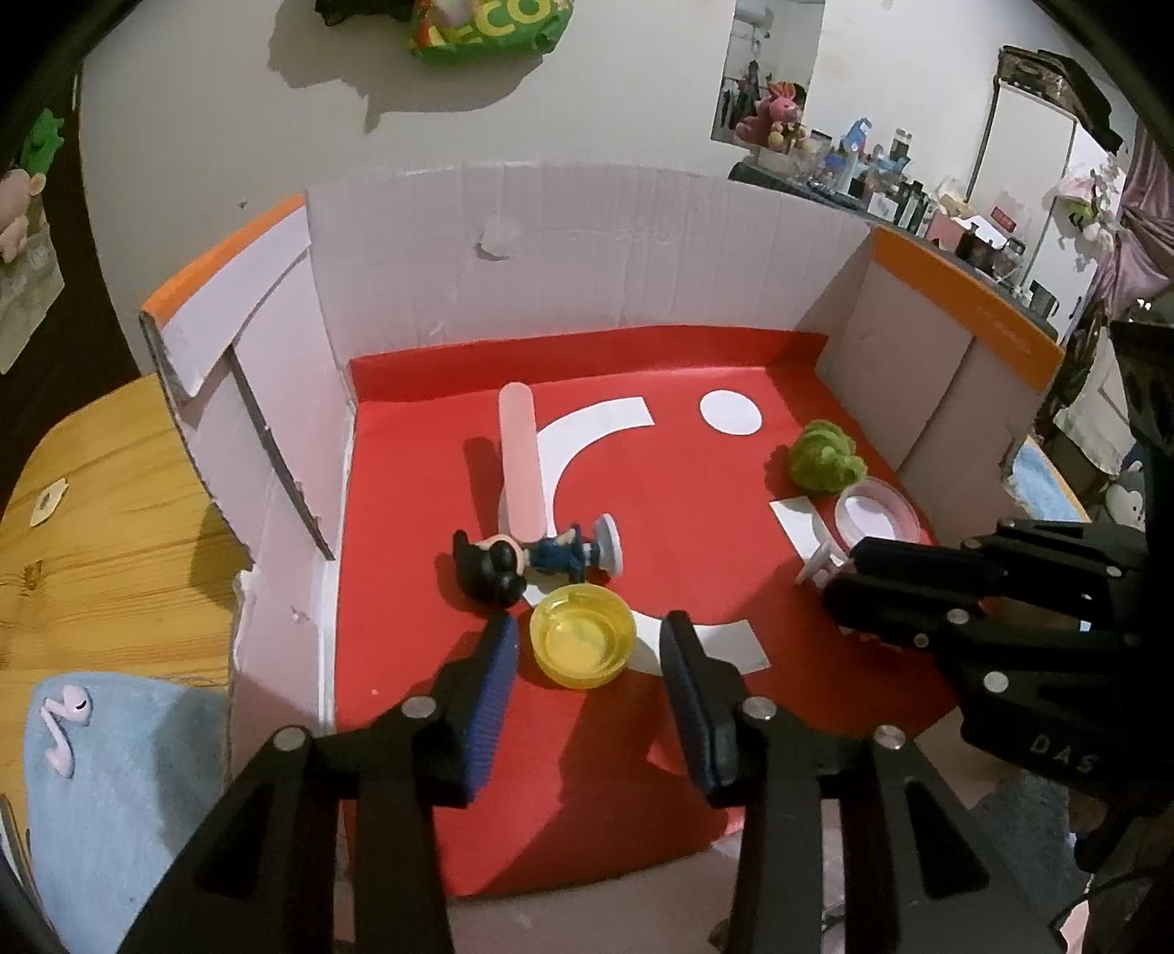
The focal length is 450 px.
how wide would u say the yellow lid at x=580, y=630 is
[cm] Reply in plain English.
roughly 2.9cm

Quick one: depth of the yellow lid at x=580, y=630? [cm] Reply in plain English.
12.5cm from the camera.

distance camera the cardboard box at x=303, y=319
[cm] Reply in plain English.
Somewhere near 12.9cm.

